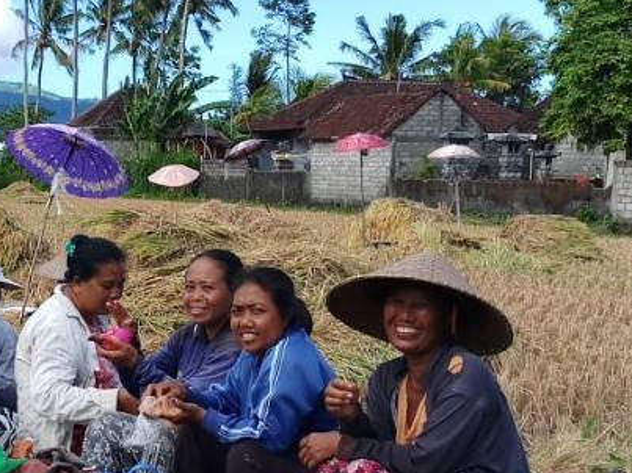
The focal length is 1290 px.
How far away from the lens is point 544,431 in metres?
5.92

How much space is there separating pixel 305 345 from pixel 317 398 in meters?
0.16

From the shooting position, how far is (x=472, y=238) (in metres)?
15.0

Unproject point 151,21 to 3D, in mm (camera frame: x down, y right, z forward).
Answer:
(-7260, -5559, 43396)

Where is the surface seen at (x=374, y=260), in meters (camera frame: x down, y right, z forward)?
(0.20, 0.45, 10.70)

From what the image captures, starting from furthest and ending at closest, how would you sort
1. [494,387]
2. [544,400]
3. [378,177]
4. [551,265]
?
[378,177] > [551,265] > [544,400] > [494,387]

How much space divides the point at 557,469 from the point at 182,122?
102 ft

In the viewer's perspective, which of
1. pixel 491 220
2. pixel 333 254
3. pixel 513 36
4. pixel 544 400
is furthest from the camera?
pixel 513 36

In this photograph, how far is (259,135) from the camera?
42235 mm

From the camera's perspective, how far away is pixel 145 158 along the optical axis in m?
32.4

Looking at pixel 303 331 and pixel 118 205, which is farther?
pixel 118 205

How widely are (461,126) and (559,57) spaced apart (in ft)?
26.8

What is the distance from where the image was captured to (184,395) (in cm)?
390

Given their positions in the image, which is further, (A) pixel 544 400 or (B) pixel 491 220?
(B) pixel 491 220

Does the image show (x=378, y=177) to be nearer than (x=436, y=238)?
No

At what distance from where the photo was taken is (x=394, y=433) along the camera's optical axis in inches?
155

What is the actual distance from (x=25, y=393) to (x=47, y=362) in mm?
204

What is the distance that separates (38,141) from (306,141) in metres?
31.3

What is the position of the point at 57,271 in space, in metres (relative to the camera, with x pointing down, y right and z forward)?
(0.20, -1.48, 7.28)

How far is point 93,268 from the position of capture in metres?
4.55

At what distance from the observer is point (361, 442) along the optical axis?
145 inches

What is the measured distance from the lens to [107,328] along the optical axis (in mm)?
5452

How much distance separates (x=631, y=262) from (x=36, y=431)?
1164 centimetres
